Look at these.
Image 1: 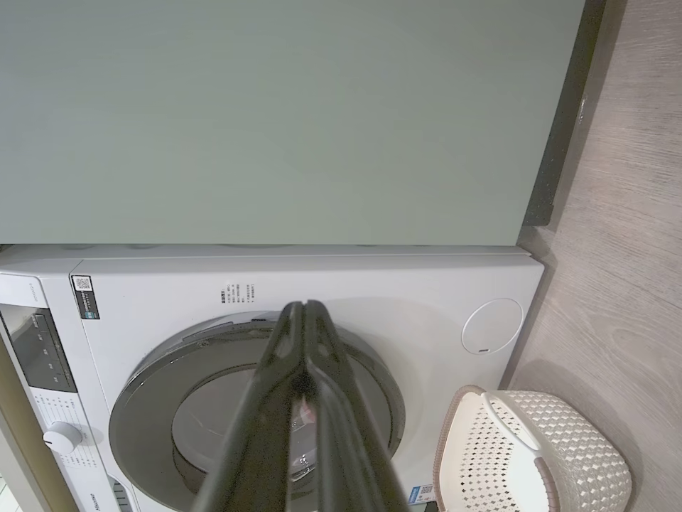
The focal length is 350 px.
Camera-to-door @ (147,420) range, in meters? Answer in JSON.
{"estimate_m": 0.51}

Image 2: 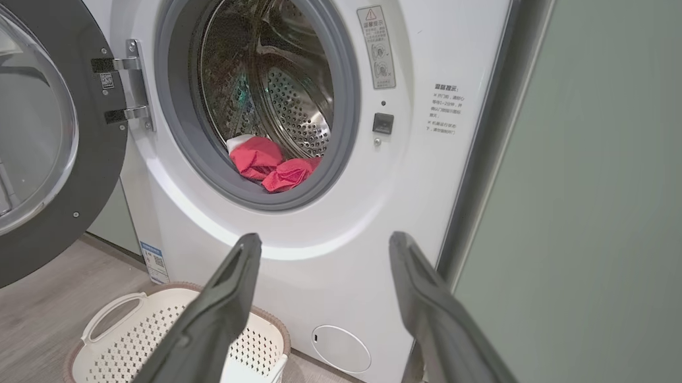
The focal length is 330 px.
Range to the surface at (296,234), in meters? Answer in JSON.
{"estimate_m": 0.52}

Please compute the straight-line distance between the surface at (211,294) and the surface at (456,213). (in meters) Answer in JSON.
{"estimate_m": 0.38}

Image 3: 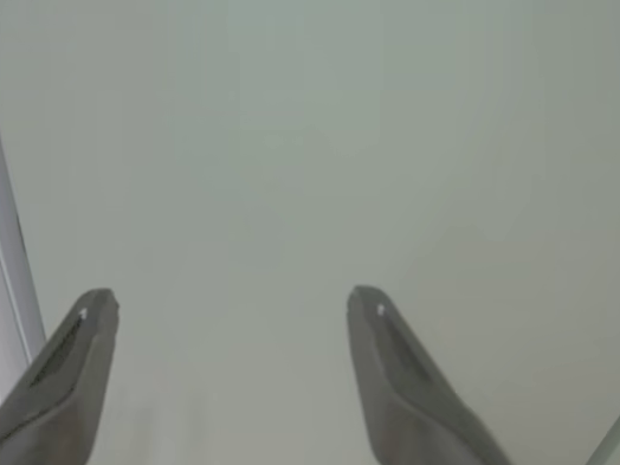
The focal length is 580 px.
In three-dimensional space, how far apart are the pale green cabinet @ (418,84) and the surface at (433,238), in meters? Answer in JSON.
{"estimate_m": 0.09}

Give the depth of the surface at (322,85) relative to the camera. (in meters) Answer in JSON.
{"estimate_m": 0.28}

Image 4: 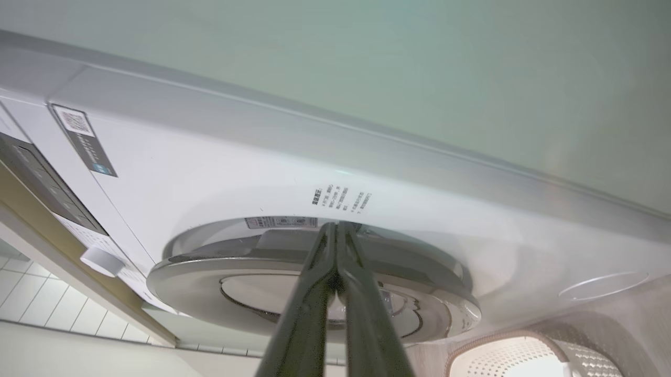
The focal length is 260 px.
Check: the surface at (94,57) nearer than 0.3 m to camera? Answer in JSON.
{"estimate": true}

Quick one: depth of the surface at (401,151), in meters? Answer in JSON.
{"estimate_m": 0.20}

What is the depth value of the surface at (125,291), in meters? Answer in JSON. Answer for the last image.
{"estimate_m": 0.58}

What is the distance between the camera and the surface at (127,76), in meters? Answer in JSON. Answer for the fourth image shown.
{"estimate_m": 0.17}

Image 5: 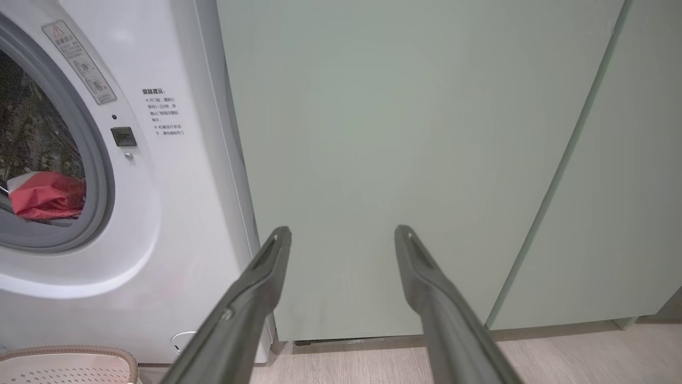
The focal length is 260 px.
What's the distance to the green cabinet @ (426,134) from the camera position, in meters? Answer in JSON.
{"estimate_m": 0.32}

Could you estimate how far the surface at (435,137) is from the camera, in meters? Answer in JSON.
{"estimate_m": 0.32}

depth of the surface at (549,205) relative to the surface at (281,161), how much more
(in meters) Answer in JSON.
{"estimate_m": 0.06}

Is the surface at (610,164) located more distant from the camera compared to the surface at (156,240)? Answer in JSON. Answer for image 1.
{"estimate": true}

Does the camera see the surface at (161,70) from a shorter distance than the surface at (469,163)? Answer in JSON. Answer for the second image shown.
{"estimate": false}

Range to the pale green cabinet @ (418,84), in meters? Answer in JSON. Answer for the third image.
{"estimate_m": 0.29}

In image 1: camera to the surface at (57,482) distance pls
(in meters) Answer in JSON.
{"estimate_m": 0.56}

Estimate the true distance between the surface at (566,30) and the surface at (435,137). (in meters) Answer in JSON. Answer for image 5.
{"estimate_m": 0.17}

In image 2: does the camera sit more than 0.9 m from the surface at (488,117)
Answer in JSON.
{"estimate": false}

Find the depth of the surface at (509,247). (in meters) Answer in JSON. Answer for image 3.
{"estimate_m": 0.36}

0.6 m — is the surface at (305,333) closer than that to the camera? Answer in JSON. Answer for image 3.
{"estimate": true}

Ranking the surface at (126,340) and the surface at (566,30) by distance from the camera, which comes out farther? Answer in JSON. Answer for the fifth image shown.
{"estimate": "surface at (126,340)"}

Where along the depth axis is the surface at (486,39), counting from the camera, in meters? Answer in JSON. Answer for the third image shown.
{"estimate_m": 0.28}

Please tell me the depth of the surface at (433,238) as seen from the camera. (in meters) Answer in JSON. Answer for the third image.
{"estimate_m": 0.34}

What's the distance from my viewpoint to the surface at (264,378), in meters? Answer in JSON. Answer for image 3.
{"estimate_m": 0.39}

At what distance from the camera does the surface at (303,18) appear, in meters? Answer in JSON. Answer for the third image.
{"estimate_m": 0.26}

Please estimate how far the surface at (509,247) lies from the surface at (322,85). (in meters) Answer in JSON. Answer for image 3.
{"estimate_m": 0.16}

